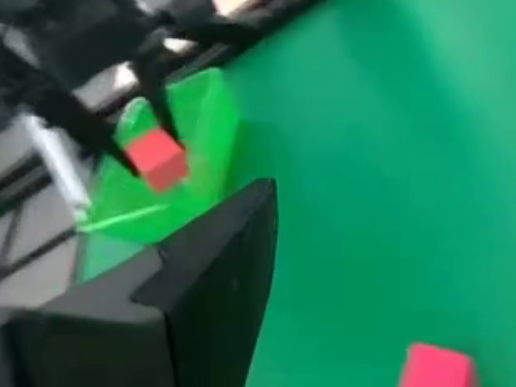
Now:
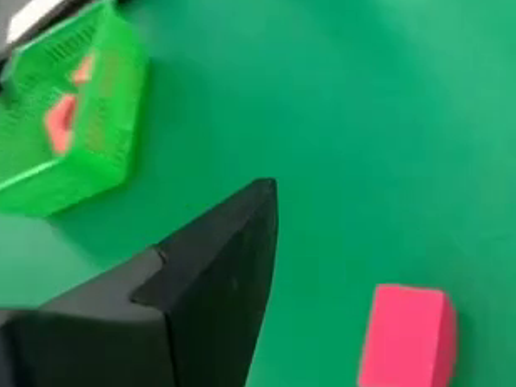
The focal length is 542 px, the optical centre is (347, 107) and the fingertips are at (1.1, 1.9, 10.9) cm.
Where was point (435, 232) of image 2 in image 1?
[467, 306]
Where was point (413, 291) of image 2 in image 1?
[443, 351]
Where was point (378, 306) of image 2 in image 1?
[410, 361]
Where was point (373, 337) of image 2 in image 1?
[407, 385]
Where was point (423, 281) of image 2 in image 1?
[453, 346]
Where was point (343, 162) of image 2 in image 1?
[395, 235]
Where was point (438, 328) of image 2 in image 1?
out of view
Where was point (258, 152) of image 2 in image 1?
[326, 216]
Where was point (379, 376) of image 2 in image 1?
out of view
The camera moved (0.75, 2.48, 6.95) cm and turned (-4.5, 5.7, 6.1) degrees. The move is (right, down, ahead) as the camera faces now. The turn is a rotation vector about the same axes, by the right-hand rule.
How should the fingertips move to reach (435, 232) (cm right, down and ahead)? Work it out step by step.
Match in image 1: (467, 306)
Lens distortion: small, but the shift is too small to rely on once the turn is undone
Estimated depth ≈ 24.1 cm
Right of the camera = (x − centre x) × depth / focal length = (435 − 347) × 24.1 / 542 = 3.9 cm
Down from the camera = (y − centre y) × depth / focal length = (232 − 107) × 24.1 / 542 = 5.6 cm
Offset = (right, down, depth) − fingertips = (3.9, 5.6, 24.1) − (1.1, 1.9, 10.9) = (2.8, 3.7, 13.2) cm
Would closing now pinch that exact spot? no
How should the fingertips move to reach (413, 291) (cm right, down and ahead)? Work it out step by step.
Match in image 1: (443, 351)
Lens distortion: small
Corrected for the turn = (443, 351) rotated by (4.5, -5.7, -6.1) degrees = (408, 290)
Disparity in x = 408 − 413 = -5 px, too small to triangulate
Estimated depth ≈ 20.9 cm
Right of the camera = (x − centre x) × depth / focal length = (413 − 347) × 20.9 / 542 = 2.5 cm
Down from the camera = (y − centre y) × depth / focal length = (291 − 107) × 20.9 / 542 = 7.1 cm
Offset = (right, down, depth) − fingertips = (2.5, 7.1, 20.9) − (1.1, 1.9, 10.9) = (1.4, 5.2, 10.0) cm
Would closing now pinch that exact spot? no
